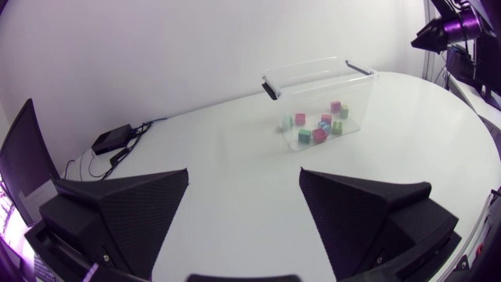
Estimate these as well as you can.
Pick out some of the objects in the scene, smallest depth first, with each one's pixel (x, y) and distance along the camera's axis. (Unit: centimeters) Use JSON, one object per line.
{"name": "clear plastic bin", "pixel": [318, 101], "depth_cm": 35.4}
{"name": "red cube", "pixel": [336, 106], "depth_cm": 37.3}
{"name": "red cube", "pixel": [300, 118], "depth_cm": 37.8}
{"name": "green cube", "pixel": [344, 108], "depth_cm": 38.0}
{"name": "green cube", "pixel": [287, 121], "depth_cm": 38.5}
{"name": "red cube", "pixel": [327, 118], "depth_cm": 39.1}
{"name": "blue cube", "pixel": [324, 125], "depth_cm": 40.6}
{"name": "green cube", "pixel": [304, 135], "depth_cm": 41.5}
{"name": "green cube", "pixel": [337, 127], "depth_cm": 41.9}
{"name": "red cube", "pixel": [319, 135], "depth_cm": 42.5}
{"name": "black power adapter", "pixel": [120, 137], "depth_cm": 65.7}

